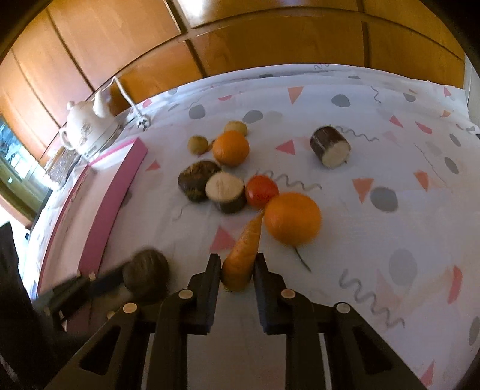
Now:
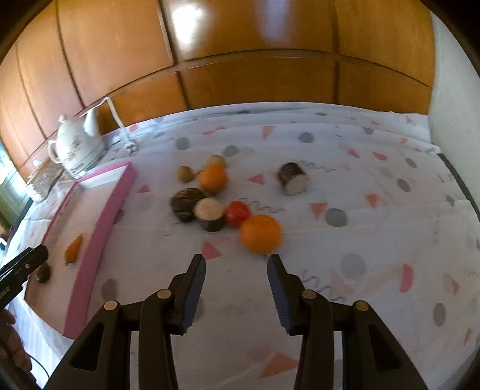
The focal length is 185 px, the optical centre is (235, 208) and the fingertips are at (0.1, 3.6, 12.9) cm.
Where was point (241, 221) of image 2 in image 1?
[265, 201]
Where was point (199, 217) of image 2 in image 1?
[213, 196]
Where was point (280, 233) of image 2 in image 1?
[317, 217]
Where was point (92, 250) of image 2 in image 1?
[95, 237]
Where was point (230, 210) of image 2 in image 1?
[251, 187]
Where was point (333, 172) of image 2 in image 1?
[376, 142]
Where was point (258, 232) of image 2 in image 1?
[289, 216]
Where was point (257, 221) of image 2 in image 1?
[287, 202]
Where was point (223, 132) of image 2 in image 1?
[243, 96]
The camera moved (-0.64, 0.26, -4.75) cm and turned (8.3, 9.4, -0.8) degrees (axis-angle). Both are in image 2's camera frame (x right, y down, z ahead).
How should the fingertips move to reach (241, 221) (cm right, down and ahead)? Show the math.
In image 1: (265, 201)
Lens distortion: small
With the camera's turn undone = (265, 201) rotated by (-8.3, -9.4, 0.8) degrees = (234, 228)
Shift in x = 234 - 241 = -7 px, too small to triangulate
Depth ≈ 19.3 cm
Right of the camera = (x - centre x) * depth / focal length = (241 - 235) * 19.3 / 185 = 0.6 cm
Down from the camera = (y - centre y) * depth / focal length = (221 - 208) * 19.3 / 185 = 1.4 cm
From the fingertips = (right, down, depth) - fingertips = (0.6, 1.4, 19.3) - (0.1, 3.6, 12.9) = (0.5, -2.2, 6.4) cm
Between the fingers? no
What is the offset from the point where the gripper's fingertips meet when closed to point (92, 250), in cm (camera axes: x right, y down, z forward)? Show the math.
In image 1: (95, 237)
Lens distortion: significant, but it mostly cancels in the depth
With the camera's turn undone = (95, 237) rotated by (-8.3, -9.4, 0.8) degrees = (32, 270)
Shift in x = 32 - 92 = -60 px
Pixels from centre = 32 - 235 = -203 px
Depth = (focal length * move right - pixels from centre * move ahead) / shift = (185 * (-0.64) - (-203) * (-4.75)) / (-60) = (-118.4 - 964.25) / (-60) = -1082.65 / (-60) = 18.0 cm
Right of the camera ≈ -18.3 cm
Down from the camera ≈ 5.3 cm
From the fingertips = (right, down, depth) - fingertips = (-18.3, 5.3, 18.0) - (0.1, 3.6, 12.9) = (-18.4, 1.7, 5.1) cm
Between the fingers? no
